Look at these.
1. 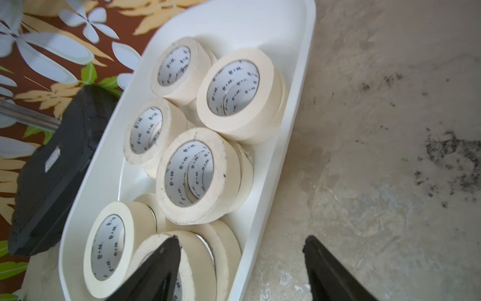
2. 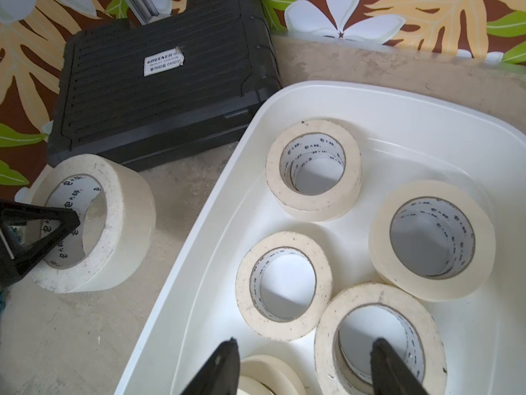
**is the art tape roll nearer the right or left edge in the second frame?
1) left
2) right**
1

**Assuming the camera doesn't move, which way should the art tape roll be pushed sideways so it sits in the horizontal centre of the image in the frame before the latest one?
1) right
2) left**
1

